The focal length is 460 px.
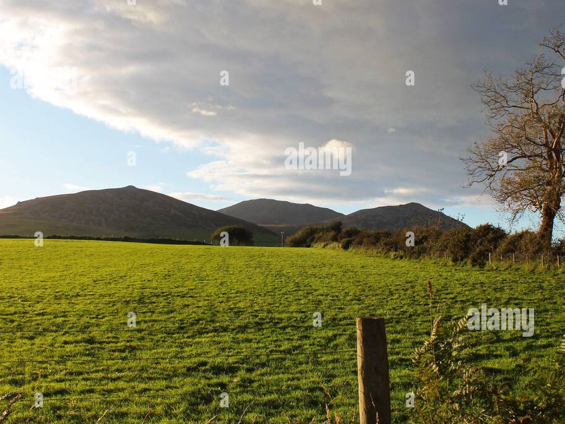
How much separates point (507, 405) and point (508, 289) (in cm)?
2082

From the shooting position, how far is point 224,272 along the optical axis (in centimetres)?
3297

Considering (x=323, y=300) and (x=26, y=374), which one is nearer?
(x=26, y=374)

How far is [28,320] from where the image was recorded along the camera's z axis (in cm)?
1763

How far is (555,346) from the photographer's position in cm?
1176

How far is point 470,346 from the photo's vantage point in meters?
5.34

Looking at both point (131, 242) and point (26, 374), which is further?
point (131, 242)

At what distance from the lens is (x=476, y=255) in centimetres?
3458

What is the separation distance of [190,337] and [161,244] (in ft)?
186

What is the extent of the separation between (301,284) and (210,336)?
40.6 ft

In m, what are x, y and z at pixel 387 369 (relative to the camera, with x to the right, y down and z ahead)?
(0.96, 1.44, 4.19)

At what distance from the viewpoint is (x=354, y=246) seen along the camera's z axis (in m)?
60.1

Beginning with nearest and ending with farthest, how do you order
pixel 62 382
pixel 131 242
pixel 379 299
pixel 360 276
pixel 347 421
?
pixel 347 421 < pixel 62 382 < pixel 379 299 < pixel 360 276 < pixel 131 242

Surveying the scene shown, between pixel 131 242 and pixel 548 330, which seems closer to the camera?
pixel 548 330

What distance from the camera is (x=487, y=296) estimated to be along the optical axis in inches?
819

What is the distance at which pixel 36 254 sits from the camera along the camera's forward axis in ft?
151

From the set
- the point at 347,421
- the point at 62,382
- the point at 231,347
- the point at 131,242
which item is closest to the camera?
the point at 347,421

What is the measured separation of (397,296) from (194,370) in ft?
41.9

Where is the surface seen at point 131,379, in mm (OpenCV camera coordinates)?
(-3286, 3657, 10569)

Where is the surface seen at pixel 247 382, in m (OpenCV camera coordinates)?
(-0.72, 3.65, 10.11)

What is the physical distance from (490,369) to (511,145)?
2742cm

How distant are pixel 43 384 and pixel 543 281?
24785 millimetres

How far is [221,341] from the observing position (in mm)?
13991
